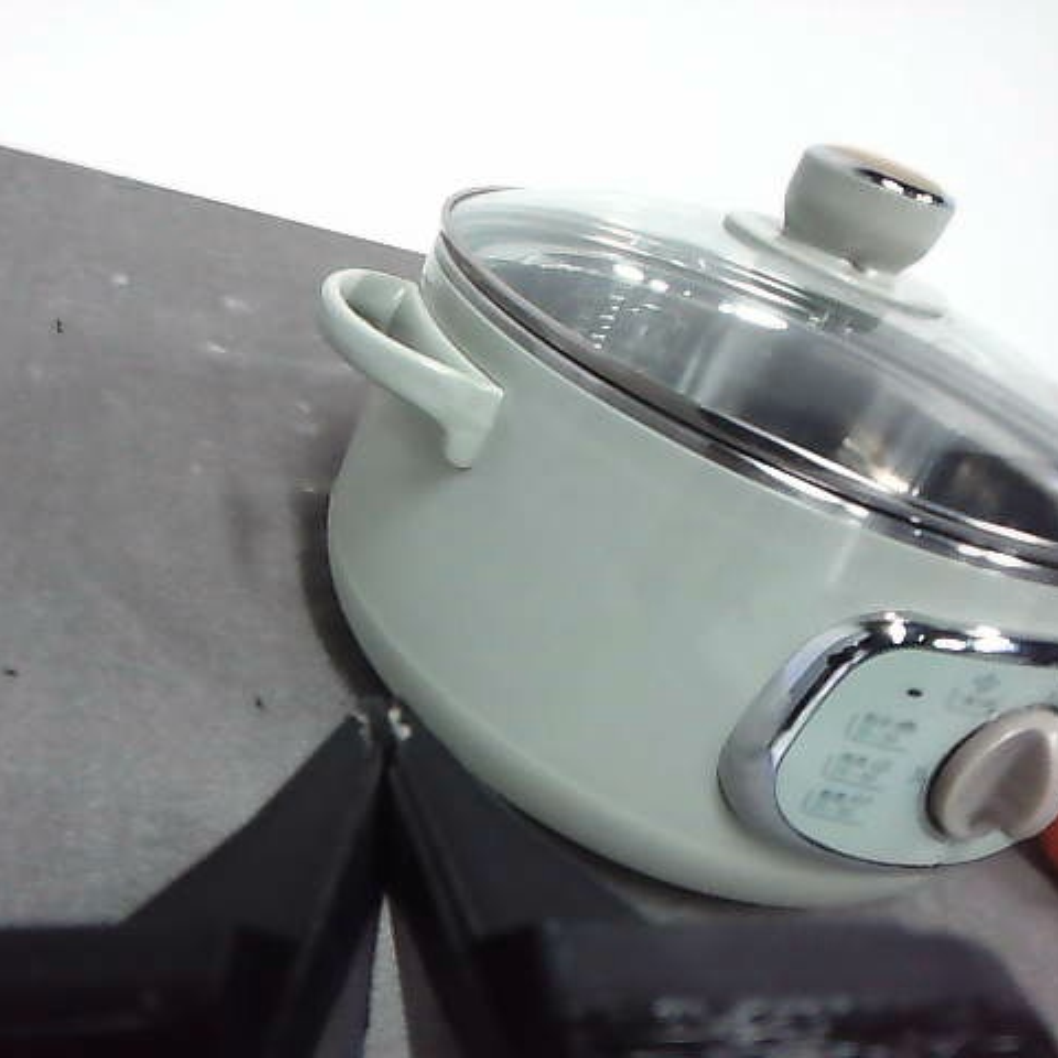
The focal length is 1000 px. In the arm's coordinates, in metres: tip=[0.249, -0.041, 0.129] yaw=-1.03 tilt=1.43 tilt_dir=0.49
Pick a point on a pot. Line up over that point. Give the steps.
Pot: pixel (702, 519)
Going straight down, the gripper lands: below the picture
Gap right in the picture ~ 0.077 m
Gap up in the picture ~ 0.099 m
Picture right, in the arm's axes = (cos(yaw), sin(yaw)) = (cos(-1.03), sin(-1.03)) = (0.515, -0.857)
Picture up, in the arm's axes = (-sin(yaw), cos(yaw)) = (0.857, 0.515)
Move = gap right * picture right + gap up * picture up = 0.077 * (0.515, -0.857) + 0.099 * (0.857, 0.515) = (0.124, -0.015) m
New position = tip + move = (0.249, -0.041) + (0.124, -0.015) = (0.373, -0.056) m
Distance to move = sqrt(0.124**2 + (-0.015)**2) = 0.125 m
Lined up to begin with (within 0.02 m)? 0.125 >= 0.02, so no
